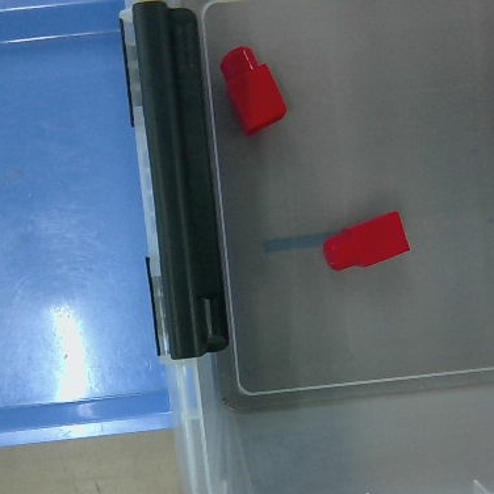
| physical length of the red block at (368, 242) (inches) | 2 |
| the blue tray at (0, 237) camera distance (inches) | 19 |
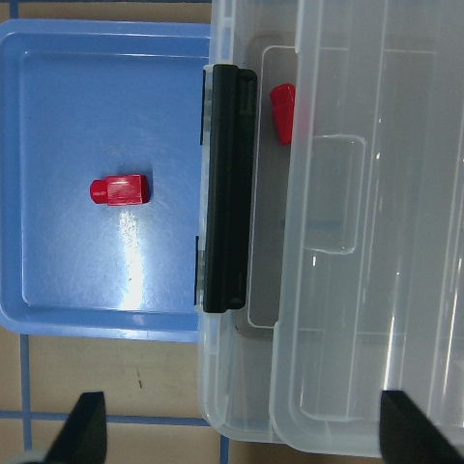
| the red block at (120, 189) camera distance (inches) | 18 |
